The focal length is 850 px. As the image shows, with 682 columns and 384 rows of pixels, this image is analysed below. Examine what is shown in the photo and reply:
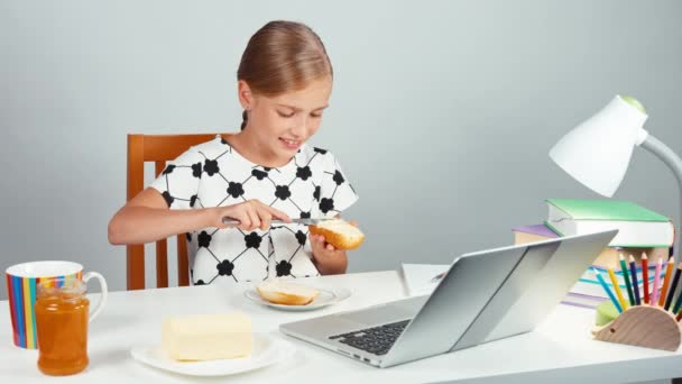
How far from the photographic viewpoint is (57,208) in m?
2.36

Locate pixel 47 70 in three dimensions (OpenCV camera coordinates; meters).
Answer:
(-0.79, -0.33, 2.29)

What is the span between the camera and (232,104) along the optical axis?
2475mm

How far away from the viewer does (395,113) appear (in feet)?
8.66

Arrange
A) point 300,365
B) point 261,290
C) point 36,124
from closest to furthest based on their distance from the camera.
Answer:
1. point 300,365
2. point 261,290
3. point 36,124

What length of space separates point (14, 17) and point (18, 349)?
1415 mm

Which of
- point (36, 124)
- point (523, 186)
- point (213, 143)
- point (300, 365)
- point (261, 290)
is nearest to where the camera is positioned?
point (300, 365)

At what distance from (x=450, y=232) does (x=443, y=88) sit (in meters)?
0.47

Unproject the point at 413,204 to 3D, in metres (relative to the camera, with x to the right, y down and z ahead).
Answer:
(0.23, 0.04, 2.71)

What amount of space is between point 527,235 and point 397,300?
32cm

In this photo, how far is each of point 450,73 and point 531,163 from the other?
16.2 inches

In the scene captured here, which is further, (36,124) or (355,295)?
(36,124)

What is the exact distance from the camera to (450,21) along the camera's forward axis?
266 centimetres

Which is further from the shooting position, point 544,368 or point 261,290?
point 261,290

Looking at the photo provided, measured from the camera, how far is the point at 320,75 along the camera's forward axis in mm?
1713

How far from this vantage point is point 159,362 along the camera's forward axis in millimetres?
996

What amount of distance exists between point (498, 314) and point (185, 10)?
160 cm

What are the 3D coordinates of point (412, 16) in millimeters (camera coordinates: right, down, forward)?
(221, -545, 2627)

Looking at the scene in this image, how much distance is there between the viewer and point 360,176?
104 inches

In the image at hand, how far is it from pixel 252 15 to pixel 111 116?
0.50 m

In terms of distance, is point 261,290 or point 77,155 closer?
point 261,290

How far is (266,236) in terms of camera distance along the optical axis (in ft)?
6.05

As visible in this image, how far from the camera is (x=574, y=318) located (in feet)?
4.22
